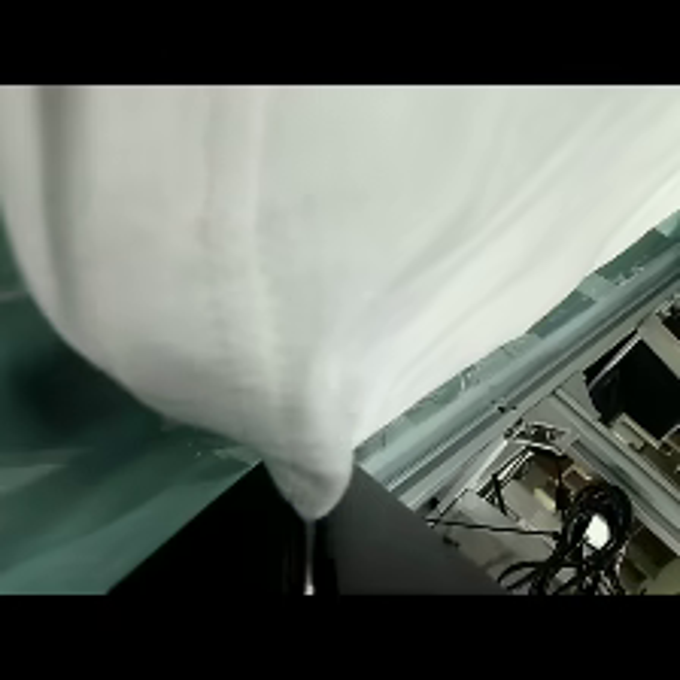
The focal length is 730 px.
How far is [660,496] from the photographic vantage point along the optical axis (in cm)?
38.5

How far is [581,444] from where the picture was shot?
39.7 centimetres

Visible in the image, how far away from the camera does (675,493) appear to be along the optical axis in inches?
15.31
